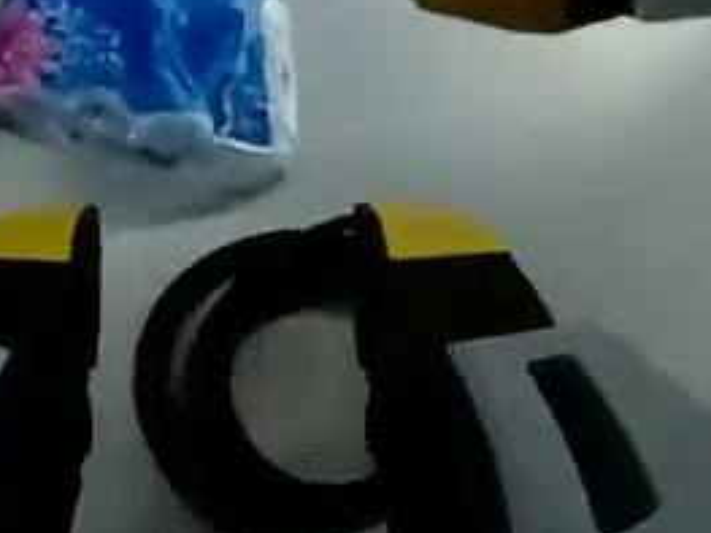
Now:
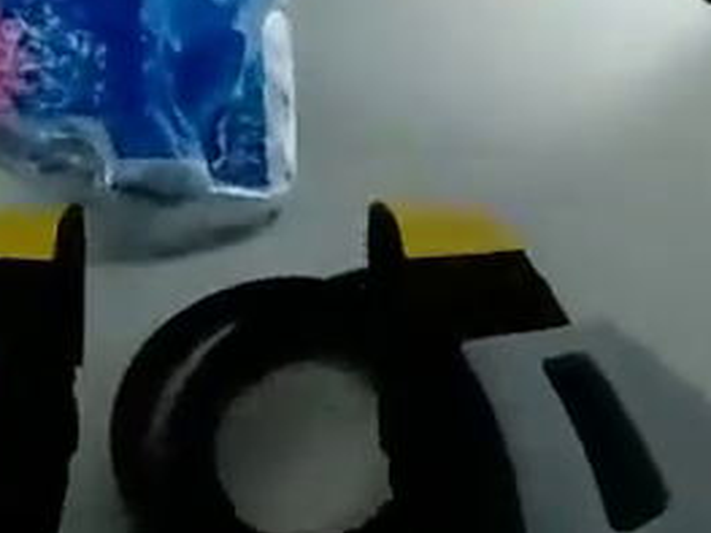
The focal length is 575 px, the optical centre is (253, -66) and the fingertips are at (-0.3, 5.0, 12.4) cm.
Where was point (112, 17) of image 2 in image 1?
[125, 3]
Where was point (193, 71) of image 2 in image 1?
[198, 44]
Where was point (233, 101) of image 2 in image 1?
[237, 73]
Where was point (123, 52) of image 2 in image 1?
[135, 32]
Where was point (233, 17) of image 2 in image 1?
out of view
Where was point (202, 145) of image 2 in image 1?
[210, 108]
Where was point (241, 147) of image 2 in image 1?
[246, 114]
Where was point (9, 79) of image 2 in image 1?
[36, 60]
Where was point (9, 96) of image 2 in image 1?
[37, 73]
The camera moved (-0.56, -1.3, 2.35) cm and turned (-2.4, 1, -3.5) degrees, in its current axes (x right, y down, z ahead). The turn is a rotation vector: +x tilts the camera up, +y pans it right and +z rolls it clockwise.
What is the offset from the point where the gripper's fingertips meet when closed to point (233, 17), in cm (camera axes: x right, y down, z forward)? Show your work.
Match in image 1: out of view, so can't triangulate
Depth by eye ~ 17.1 cm
Right of the camera = (x - centre x) * depth / focal length = (233 - 253) * 17.1 / 575 = -0.6 cm
Down from the camera = (y - centre y) * depth / focal length = (17 - (-66)) * 17.1 / 575 = 2.5 cm
Offset = (right, down, depth) - fingertips = (-0.6, 2.5, 17.1) - (-0.3, 5.0, 12.4) = (-0.3, -2.5, 4.7) cm
Would closing now pinch that exact spot? no
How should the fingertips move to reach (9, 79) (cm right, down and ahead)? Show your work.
Match in image 1: (36, 60)
Lens distortion: too large to triangulate
Depth by eye ~ 14.5 cm
Right of the camera ~ -6.7 cm
Down from the camera ~ 4.0 cm
Offset = (right, down, depth) - fingertips = (-6.7, 4.0, 14.5) - (-0.3, 5.0, 12.4) = (-6.4, -1.0, 2.1) cm
Would closing now pinch that exact spot? no
